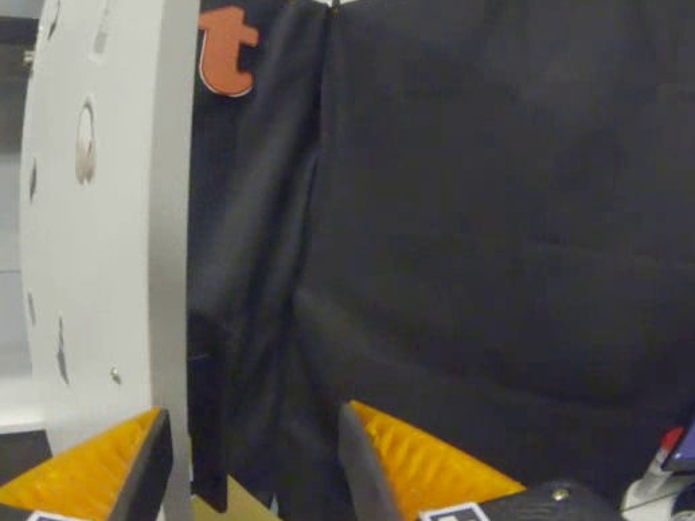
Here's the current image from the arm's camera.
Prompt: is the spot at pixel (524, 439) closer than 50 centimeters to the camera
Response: No.

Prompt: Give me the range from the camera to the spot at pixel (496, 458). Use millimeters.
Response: 846 millimeters.

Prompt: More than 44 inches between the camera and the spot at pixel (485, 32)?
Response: No.

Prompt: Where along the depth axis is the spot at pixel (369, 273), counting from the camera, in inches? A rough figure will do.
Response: 40 inches.

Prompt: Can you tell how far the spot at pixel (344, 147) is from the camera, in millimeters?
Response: 1046 millimeters.

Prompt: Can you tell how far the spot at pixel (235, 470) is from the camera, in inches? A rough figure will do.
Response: 51 inches.

